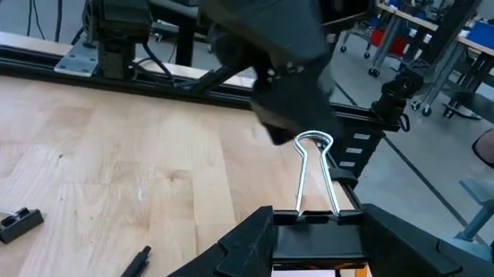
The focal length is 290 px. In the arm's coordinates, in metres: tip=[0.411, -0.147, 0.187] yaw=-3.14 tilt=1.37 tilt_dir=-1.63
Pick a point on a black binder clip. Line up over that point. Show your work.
Black binder clip: pixel (318, 236)
Spot straight below the gripper: (315, 214)
Offset right in the picture ~ 0.000 m
Offset up in the picture ~ -0.012 m
Picture right, in the arm's axes = (cos(yaw), sin(yaw)) = (cos(-3.14), sin(-3.14)) = (-1.000, -0.002)
Picture up, in the arm's axes = (-sin(yaw), cos(yaw)) = (0.002, -1.000)
Move = offset right * picture right + offset up * picture up = 0.000 * (-1.000, -0.002) + (-0.012) * (0.002, -1.000) = (0.000, 0.012) m
New position = tip + move = (0.411, -0.147) + (0.000, 0.012) = (0.411, -0.135) m
Distance to move = sqrt(0.000**2 + 0.012**2) = 0.012 m
Lined up before the move (within 0.02 m)? 0.012 < 0.02, so yes
